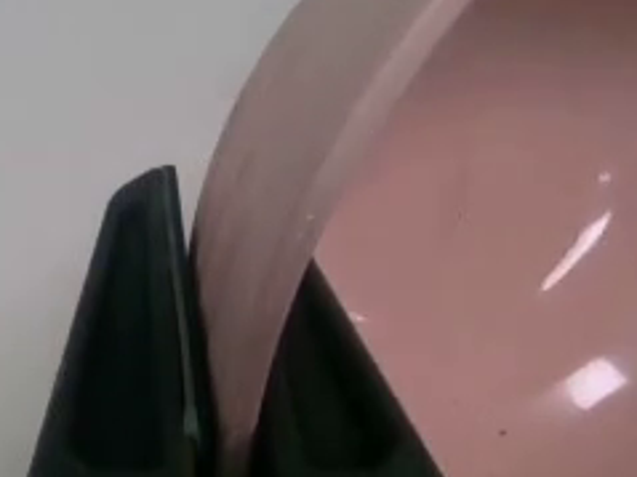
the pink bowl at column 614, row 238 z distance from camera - 16.8 centimetres
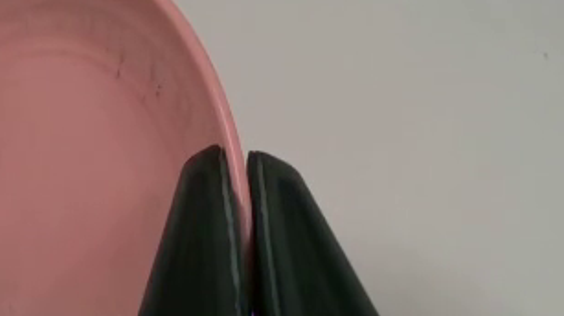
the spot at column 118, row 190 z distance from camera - 15.3 centimetres
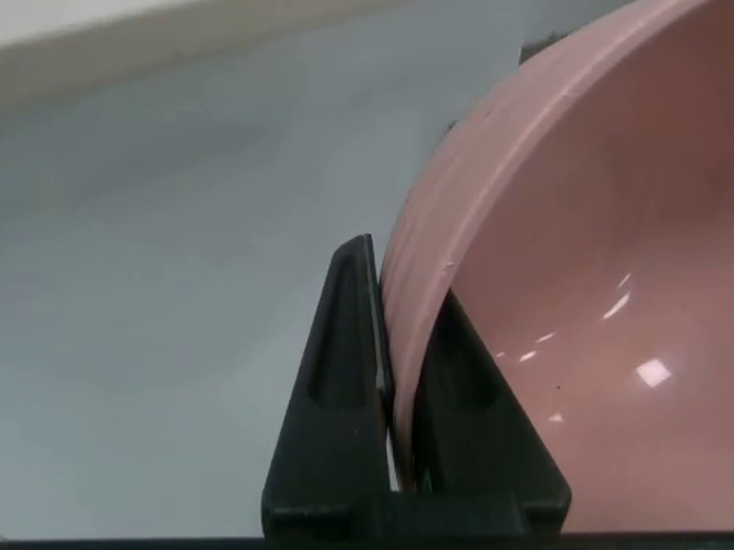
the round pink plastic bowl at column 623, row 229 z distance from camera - 15.5 centimetres
